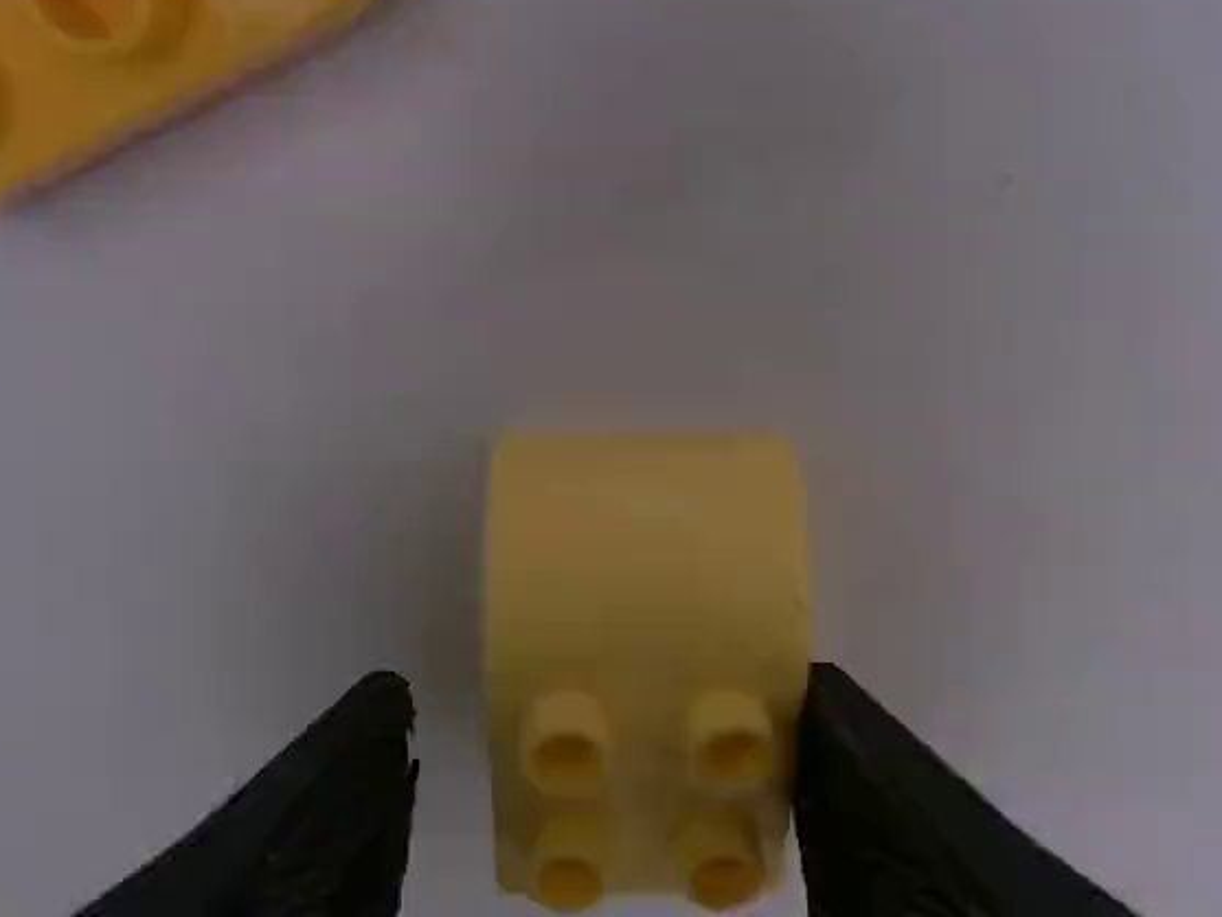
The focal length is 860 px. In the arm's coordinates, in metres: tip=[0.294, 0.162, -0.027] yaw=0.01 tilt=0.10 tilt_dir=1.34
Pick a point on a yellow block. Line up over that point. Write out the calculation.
Yellow block: at (648, 599)
Where the gripper would land: (605, 716)
Error right in the image ≈ 0.004 m
Error up in the image ≈ 0.022 m
Image right, in the arm's axes = (cos(yaw), sin(yaw)) = (cos(0.01), sin(0.01)) = (1.000, 0.010)
Image up, in the arm's axes = (-sin(yaw), cos(yaw)) = (-0.010, 1.000)
Move = error right × image right + error up × image up = 0.004 × (1.000, 0.010) + 0.022 × (-0.010, 1.000) = (0.004, 0.022) m
Target = tip + move = (0.294, 0.162) + (0.004, 0.022) = (0.298, 0.184) m
Length of the move = √(0.004² + 0.022²) = 0.022 m
Already lined up (within 0.02 m)? 0.022 ≥ 0.02, so no
